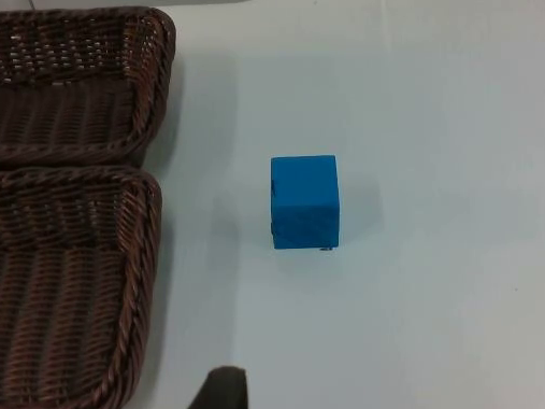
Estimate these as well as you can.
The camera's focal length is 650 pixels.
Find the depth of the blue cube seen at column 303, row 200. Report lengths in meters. 0.453 meters.
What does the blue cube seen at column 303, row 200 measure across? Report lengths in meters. 0.047 meters.
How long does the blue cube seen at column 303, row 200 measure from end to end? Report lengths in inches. 2.7 inches.
